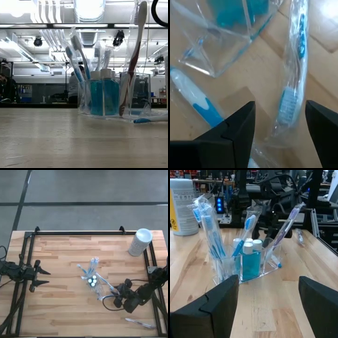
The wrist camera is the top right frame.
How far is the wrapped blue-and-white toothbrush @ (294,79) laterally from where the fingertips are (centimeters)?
Right: 1.2cm
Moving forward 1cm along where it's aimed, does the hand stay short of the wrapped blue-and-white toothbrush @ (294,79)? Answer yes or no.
Yes
